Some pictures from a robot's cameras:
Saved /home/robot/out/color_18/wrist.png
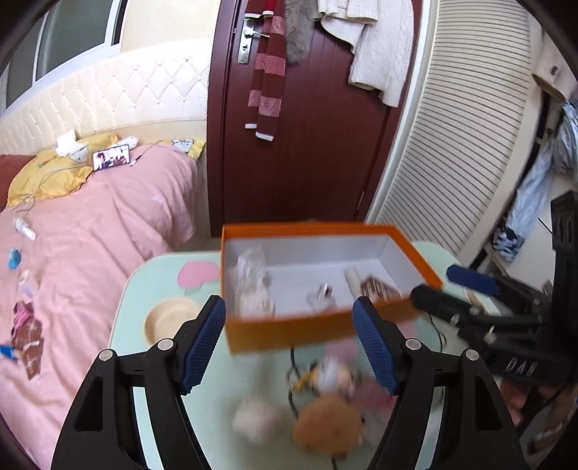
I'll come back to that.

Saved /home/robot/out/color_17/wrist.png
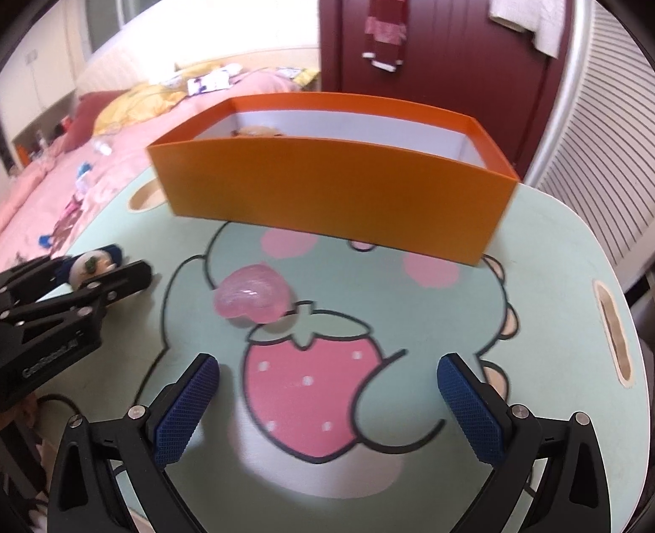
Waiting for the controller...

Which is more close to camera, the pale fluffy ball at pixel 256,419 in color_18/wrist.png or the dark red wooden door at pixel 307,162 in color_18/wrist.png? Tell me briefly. That would be the pale fluffy ball.
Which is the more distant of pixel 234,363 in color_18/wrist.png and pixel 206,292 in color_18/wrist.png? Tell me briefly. Pixel 206,292 in color_18/wrist.png is further away.
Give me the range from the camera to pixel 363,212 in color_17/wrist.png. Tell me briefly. The camera is 15.0 cm from pixel 363,212 in color_17/wrist.png.
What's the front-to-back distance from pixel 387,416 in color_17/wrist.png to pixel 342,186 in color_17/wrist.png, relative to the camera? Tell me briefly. I'd say 4.3 cm.
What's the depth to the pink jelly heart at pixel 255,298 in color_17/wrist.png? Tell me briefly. 12.0 cm or so.
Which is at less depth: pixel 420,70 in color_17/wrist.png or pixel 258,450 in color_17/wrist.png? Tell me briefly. pixel 258,450 in color_17/wrist.png
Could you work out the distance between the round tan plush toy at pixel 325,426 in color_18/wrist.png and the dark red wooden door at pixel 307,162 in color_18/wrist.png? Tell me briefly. 93.4 cm
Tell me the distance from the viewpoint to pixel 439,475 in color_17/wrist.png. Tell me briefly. Depth: 7.6 cm.
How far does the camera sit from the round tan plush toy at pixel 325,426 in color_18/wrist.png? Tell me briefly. Maybe 12.0 cm.
